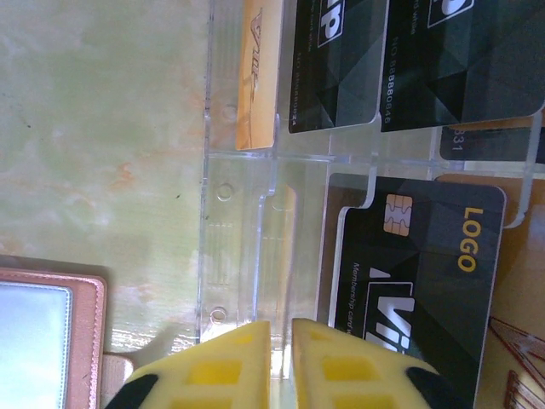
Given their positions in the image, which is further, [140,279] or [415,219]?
[140,279]

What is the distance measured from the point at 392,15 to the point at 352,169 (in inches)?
2.02

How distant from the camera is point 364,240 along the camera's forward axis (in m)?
0.10

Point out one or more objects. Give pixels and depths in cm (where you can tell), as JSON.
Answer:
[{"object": "clear rack", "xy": [238, 213]}, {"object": "black chip card", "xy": [417, 273], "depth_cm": 8.8}]

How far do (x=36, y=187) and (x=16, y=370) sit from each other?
9.0 centimetres

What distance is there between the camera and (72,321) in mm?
163

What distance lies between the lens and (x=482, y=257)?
0.07 meters

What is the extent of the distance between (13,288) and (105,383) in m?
0.07

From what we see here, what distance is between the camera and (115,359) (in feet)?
0.55

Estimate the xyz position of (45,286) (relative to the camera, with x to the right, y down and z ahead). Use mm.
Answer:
(-110, 39, 157)

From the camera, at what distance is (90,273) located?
0.527ft

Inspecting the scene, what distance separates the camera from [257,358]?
0.07 metres

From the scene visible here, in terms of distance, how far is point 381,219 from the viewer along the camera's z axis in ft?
0.32

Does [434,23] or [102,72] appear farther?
[102,72]

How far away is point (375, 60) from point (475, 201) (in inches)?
1.68

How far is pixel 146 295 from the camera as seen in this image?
164 millimetres

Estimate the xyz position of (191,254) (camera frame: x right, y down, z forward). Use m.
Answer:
(-0.041, 0.024, 0.163)
